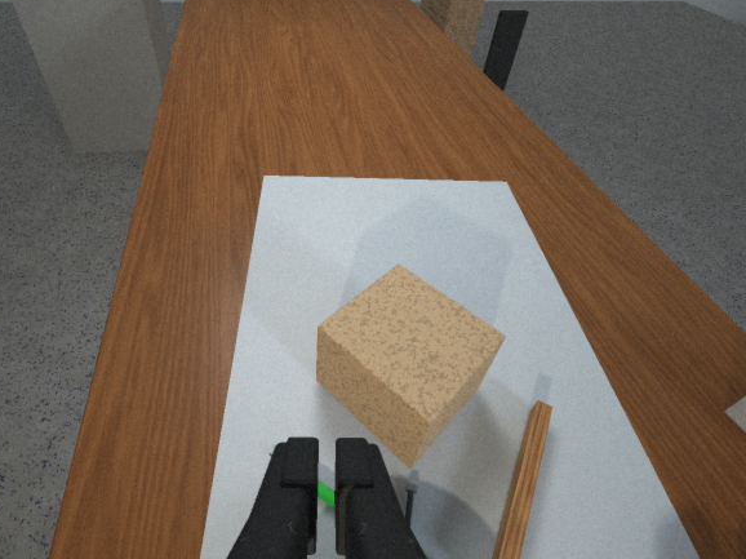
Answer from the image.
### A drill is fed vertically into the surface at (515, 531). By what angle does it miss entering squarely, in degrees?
0°

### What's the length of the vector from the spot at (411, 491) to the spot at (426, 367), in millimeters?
78 millimeters

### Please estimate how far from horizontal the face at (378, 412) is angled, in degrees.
90°

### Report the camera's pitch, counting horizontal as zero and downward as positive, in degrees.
47°

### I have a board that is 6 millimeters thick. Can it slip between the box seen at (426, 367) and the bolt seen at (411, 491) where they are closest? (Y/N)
Y

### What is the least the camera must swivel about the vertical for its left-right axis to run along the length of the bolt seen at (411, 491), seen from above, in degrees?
80°

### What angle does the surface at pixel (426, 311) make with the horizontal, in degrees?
0°

